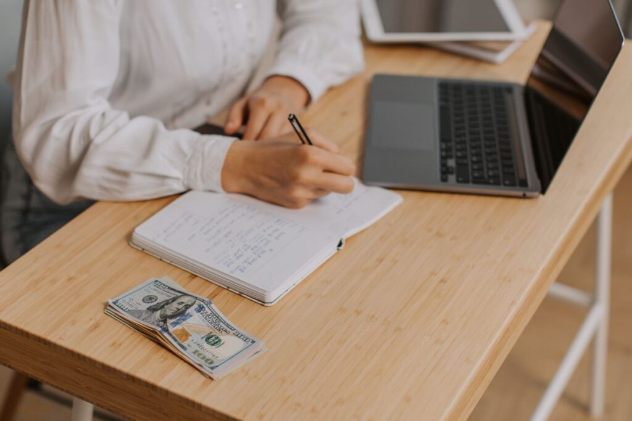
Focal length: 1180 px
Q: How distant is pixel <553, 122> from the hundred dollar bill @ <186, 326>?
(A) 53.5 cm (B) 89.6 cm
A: A
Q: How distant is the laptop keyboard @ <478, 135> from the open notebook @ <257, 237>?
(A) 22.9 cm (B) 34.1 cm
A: B
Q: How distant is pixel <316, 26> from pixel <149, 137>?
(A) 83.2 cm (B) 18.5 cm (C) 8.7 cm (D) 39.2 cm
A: D
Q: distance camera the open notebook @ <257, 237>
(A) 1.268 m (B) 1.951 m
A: A
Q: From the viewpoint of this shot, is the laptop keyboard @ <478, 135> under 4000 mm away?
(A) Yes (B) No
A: A
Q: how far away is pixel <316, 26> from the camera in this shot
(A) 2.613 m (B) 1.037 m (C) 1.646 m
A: C
